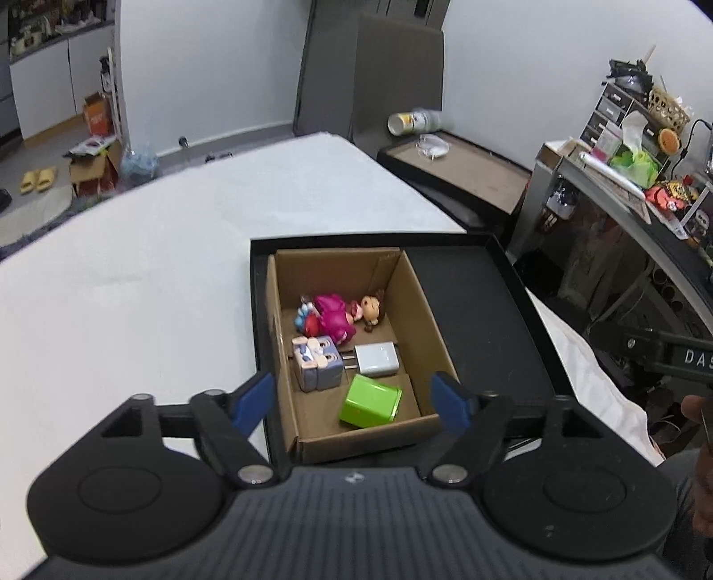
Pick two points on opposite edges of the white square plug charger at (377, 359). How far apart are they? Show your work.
Actual size ≈ 4.6 cm
Opposite edges: (357, 362), (398, 357)
Apparent size = √((398 - 357)² + (362 - 357)²) = 41 px
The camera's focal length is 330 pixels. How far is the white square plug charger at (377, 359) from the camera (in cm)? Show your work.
Depth = focal length × actual size / apparent size = 330 × 4.6 / 41 = 37.0 cm
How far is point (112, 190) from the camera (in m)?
1.142
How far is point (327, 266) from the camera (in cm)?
37.1
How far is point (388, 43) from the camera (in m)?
0.727
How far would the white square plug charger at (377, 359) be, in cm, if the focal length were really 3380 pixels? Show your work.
Depth = focal length × actual size / apparent size = 3380 × 4.6 / 41 = 379.2 cm
